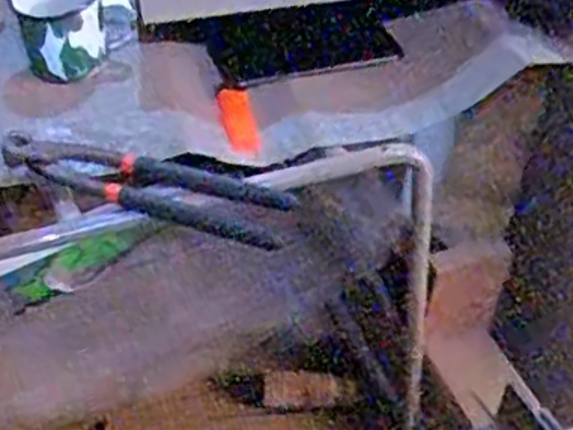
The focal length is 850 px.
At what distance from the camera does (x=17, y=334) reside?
39.90 inches

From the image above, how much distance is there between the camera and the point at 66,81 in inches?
28.20

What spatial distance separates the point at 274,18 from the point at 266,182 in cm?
14.9

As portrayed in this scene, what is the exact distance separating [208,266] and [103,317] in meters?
0.15

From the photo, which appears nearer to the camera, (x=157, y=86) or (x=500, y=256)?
(x=157, y=86)

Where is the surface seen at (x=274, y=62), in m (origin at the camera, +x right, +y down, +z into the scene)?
(-0.012, -0.128, 0.735)

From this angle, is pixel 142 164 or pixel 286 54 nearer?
pixel 142 164

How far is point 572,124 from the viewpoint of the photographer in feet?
2.64

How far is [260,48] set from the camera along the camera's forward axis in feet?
2.39

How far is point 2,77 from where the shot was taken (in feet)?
2.37

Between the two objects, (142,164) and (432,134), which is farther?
(432,134)

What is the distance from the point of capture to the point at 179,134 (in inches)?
27.24

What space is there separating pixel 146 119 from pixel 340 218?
32.4 centimetres

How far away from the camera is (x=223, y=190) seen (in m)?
0.65

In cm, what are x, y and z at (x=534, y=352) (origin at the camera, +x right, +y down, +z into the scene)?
(24.6, 13.9, 89.2)

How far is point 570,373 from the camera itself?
0.87 meters

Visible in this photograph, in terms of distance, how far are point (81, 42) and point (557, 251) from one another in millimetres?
497

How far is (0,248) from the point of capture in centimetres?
61.0

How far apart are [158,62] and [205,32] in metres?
0.05

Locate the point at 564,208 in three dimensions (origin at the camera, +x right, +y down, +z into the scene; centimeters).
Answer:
(26.0, -0.5, 85.3)

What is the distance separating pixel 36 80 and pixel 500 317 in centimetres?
51.9

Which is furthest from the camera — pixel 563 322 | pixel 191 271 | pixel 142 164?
pixel 191 271

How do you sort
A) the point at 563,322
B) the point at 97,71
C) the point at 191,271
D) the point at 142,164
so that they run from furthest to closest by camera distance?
the point at 191,271 > the point at 563,322 > the point at 97,71 > the point at 142,164
